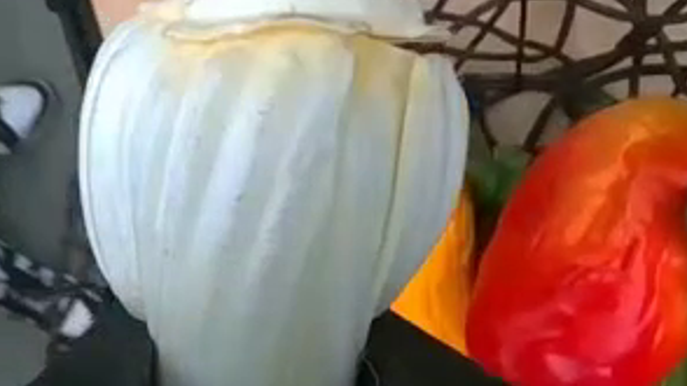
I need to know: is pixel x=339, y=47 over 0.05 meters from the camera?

Yes.

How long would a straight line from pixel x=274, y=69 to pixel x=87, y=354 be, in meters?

Close to 0.04 meters.

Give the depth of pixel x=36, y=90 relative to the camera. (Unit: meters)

Close to 1.21 meters.

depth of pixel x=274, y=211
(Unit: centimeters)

That's 8 centimeters.

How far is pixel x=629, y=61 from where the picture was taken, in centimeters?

Around 31 centimeters.

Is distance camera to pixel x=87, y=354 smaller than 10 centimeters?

Yes.

